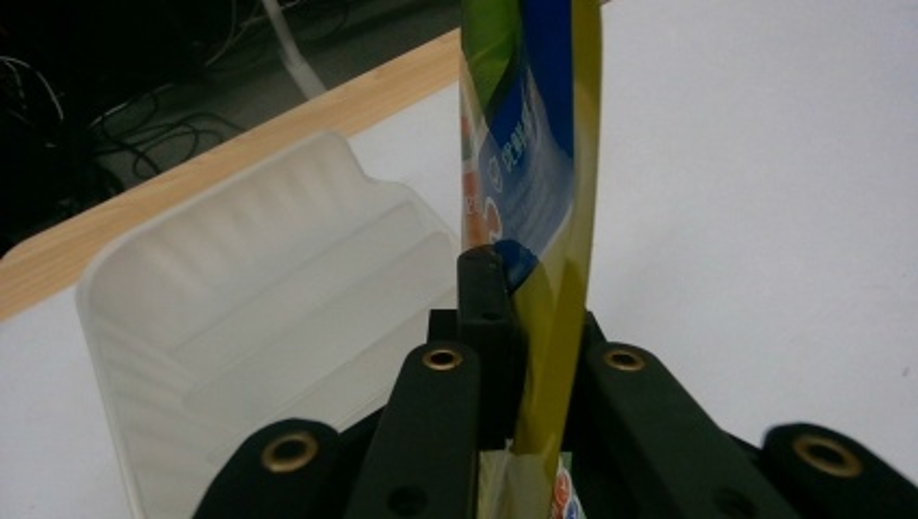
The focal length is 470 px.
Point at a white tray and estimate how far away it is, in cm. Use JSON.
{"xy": [254, 305], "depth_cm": 24.5}
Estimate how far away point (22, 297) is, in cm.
33.2
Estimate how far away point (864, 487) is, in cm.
5.2
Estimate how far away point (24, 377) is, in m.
0.270
